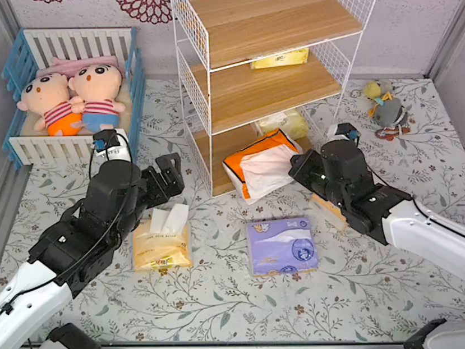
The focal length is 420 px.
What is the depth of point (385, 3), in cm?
110.7
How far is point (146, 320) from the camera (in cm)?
82.1
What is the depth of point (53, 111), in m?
1.010
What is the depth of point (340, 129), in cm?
80.2
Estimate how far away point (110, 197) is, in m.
0.537
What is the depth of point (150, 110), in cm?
118.0
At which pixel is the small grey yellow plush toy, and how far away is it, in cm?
(387, 111), 108.6 cm
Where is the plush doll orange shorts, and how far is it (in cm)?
(49, 97), 102.0 cm
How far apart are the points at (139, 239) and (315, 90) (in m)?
0.480
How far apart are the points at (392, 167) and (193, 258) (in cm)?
54.5
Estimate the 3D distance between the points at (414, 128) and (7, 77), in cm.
104.6
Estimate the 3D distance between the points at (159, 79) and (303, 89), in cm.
51.8
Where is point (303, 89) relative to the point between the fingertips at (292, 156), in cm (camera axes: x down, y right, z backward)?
-14.1, 2.0, 1.7
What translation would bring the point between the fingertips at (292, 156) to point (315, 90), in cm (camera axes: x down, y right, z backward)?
-13.9, 4.5, 1.6
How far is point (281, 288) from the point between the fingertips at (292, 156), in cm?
27.1
